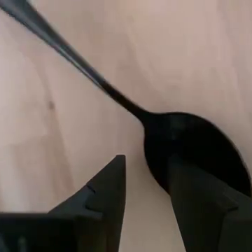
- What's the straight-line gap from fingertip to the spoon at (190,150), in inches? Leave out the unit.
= 0.9
